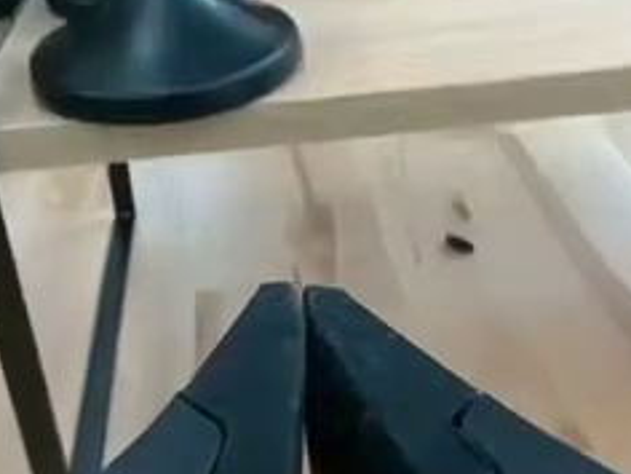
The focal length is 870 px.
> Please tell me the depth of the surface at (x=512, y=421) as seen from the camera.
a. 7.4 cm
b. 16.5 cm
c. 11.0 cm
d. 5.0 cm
a. 7.4 cm
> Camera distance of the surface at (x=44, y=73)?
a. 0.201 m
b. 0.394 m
a. 0.201 m
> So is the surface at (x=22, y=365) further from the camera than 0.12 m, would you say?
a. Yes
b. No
a. Yes
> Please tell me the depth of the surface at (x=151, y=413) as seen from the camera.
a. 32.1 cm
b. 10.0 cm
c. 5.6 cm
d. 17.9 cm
a. 32.1 cm
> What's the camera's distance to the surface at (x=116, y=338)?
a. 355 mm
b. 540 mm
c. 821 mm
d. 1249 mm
a. 355 mm
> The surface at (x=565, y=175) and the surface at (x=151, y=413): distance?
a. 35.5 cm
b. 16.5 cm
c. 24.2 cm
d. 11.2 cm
c. 24.2 cm
